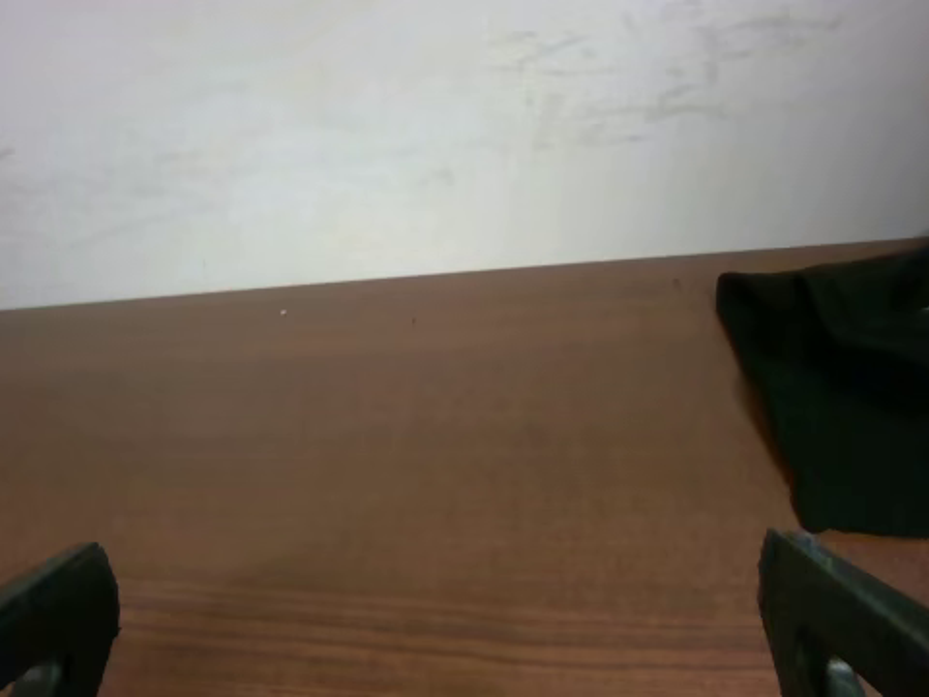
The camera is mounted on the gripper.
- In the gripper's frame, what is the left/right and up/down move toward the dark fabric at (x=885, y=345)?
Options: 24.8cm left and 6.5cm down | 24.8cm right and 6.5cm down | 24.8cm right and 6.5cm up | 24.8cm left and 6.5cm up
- 24.8cm right and 6.5cm down
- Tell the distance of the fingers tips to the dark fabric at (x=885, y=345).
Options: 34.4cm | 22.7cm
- 34.4cm
